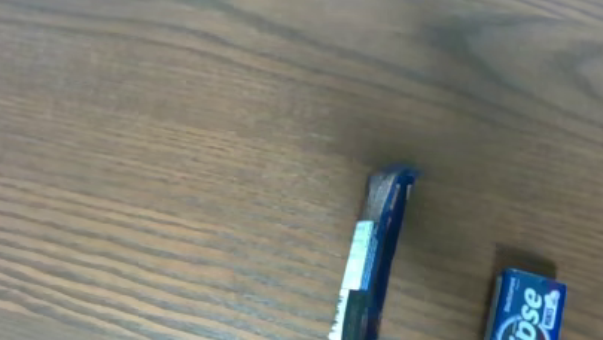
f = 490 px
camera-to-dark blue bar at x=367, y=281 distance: 27 cm.
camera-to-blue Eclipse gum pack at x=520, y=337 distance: 26 cm.
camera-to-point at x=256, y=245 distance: 31 cm.
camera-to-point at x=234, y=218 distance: 32 cm.
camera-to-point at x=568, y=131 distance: 33 cm.
